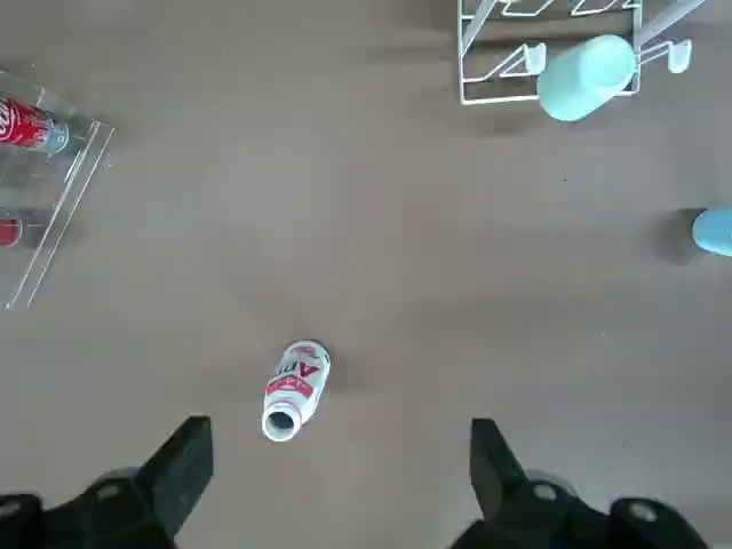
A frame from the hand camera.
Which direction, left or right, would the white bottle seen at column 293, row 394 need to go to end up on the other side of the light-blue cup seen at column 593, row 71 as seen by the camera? right
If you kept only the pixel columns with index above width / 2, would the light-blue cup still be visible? yes
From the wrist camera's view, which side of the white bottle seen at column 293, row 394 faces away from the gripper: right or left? left
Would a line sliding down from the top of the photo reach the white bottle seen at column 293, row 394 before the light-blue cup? no
